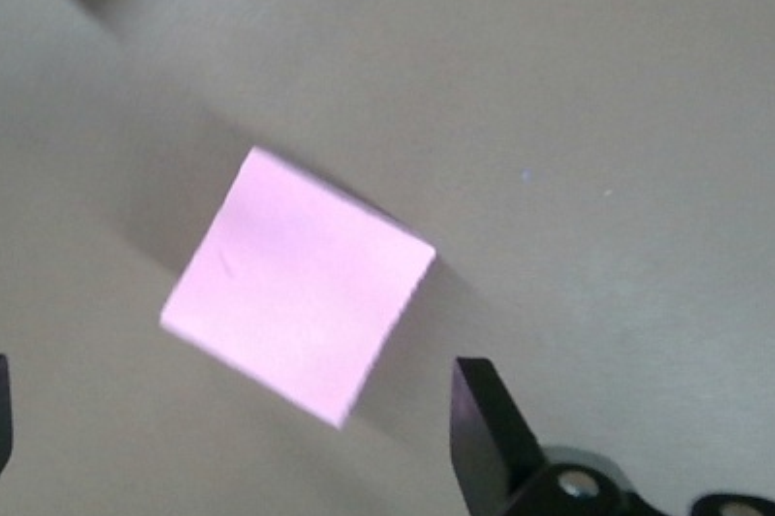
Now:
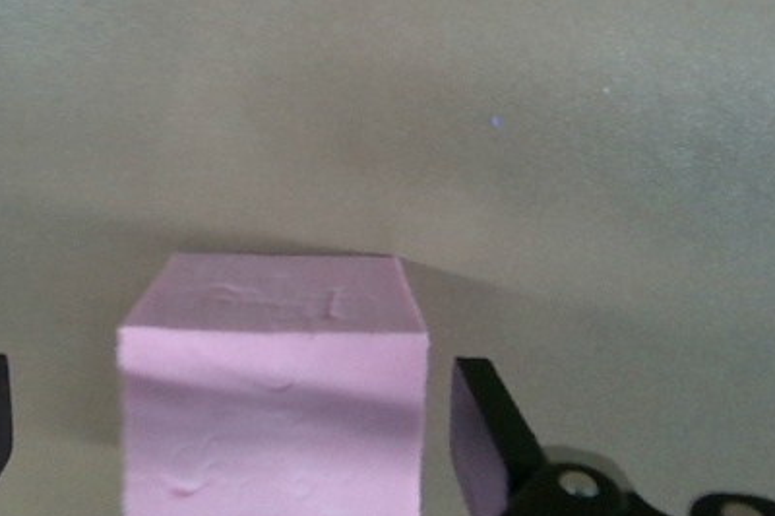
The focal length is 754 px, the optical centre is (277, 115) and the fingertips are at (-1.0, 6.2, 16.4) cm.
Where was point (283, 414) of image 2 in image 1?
[321, 256]
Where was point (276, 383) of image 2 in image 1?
[325, 234]
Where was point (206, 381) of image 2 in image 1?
[285, 211]
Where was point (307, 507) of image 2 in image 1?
[306, 324]
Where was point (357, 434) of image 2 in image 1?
[359, 292]
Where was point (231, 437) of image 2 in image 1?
[279, 255]
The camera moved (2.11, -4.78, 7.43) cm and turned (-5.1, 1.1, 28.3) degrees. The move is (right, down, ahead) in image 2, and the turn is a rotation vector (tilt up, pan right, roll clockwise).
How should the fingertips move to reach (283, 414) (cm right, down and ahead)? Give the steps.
In image 1: (321, 256)
Lens distortion: small
Corrected for the turn = (321, 256) rotated by (5.1, -1.1, -28.3) degrees = (351, 156)
Shift in y = 156 - 414 = -258 px
Pixels from centre = 156 - 115 = 41 px
Depth = (focal length * move down - pixels from centre * move ahead) / shift = (754 * (-4.78) - 41 * 7.43) / (-258) = (-3604.12 - 304.63) / (-258) = -3908.75 / (-258) = 15.2 cm
Right of the camera = (x - centre x) * depth / focal length = (283 - 277) * 15.2 / 754 = 0.1 cm
Down from the camera = (y - centre y) * depth / focal length = (414 - 115) * 15.2 / 754 = 6.0 cm
Offset = (right, down, depth) - fingertips = (0.1, 6.0, 15.2) - (-1.0, 6.2, 16.4) = (1.1, -0.2, -1.2) cm
Between the fingers? yes
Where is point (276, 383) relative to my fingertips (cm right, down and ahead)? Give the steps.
In image 1: (325, 234)
Lens distortion: small
Corrected for the turn = (325, 234) rotated by (5.1, -1.1, -28.3) degrees = (345, 136)
Shift in y = 136 - 383 = -247 px
Pixels from centre = 136 - 115 = 21 px
Depth = (focal length * move down - pixels from centre * move ahead) / shift = (754 * (-4.78) - 21 * 7.43) / (-247) = (-3604.12 - 156.03) / (-247) = -3760.15 / (-247) = 15.2 cm
Right of the camera = (x - centre x) * depth / focal length = (276 - 277) * 15.2 / 754 = 0.0 cm
Down from the camera = (y - centre y) * depth / focal length = (383 - 115) * 15.2 / 754 = 5.4 cm
Offset = (right, down, depth) - fingertips = (0.0, 5.4, 15.2) - (-1.0, 6.2, 16.4) = (1.0, -0.8, -1.2) cm
Between the fingers? yes
